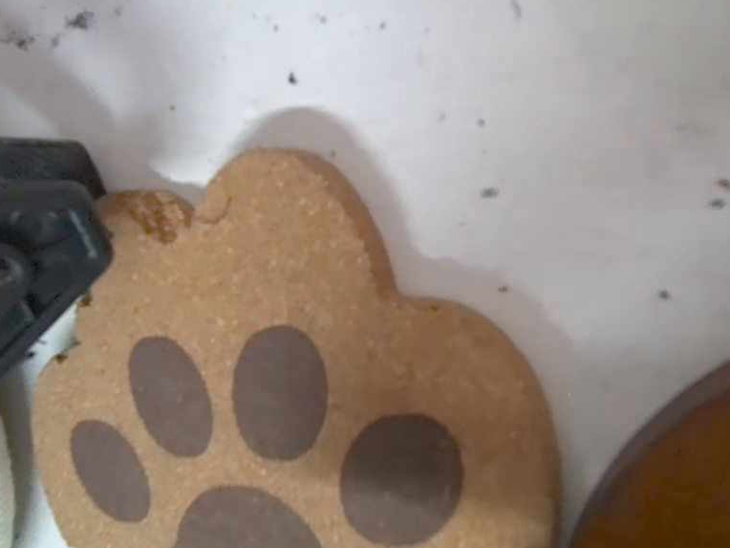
- Depth of the surface at 375,100 from the viewer? (Unit: centimetres)
= 10.7
- Give me the depth of the surface at 278,389. (Unit: centimetres)
= 11.5
- From where this photo was taken, how far away is the surface at 717,248? (Unit: centimetres)
= 8.8
- Let me know the depth of the surface at 43,59. (Unit: centimetres)
= 14.0
- Identify the one closer to the camera: the surface at 165,169 or the surface at 639,178.
= surface at 639,178
- i need the depth for the surface at 247,121
(Unit: centimetres)
= 11.8
- What's the distance between the surface at 43,59 and the surface at 717,248? (Unit: centimetres)
= 13.5
- How far off is the surface at 639,178 from the surface at 165,169? (Unit: centimetres)
= 8.7
